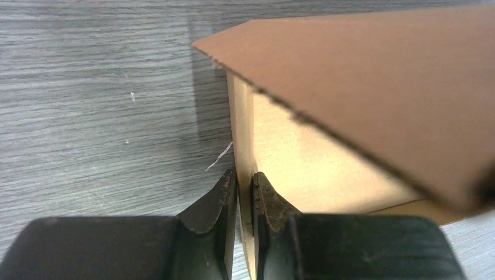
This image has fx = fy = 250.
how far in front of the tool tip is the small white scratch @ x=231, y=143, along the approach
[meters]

About 0.011 meters along the axis.

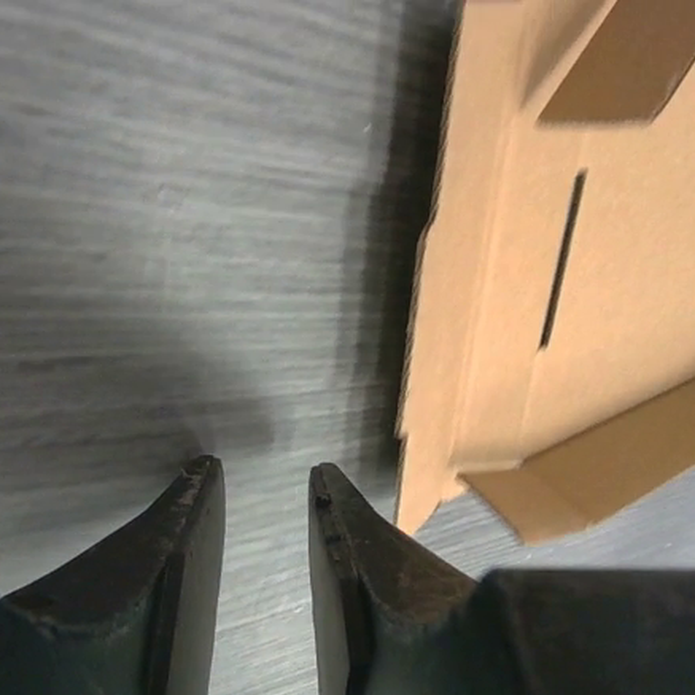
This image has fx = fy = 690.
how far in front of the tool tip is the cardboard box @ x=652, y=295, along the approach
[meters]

About 0.082 meters along the axis.

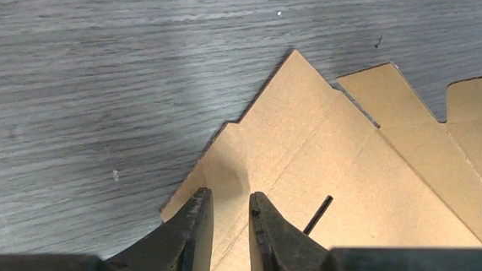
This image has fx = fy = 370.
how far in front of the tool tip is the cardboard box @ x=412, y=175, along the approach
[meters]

About 0.037 meters along the axis.

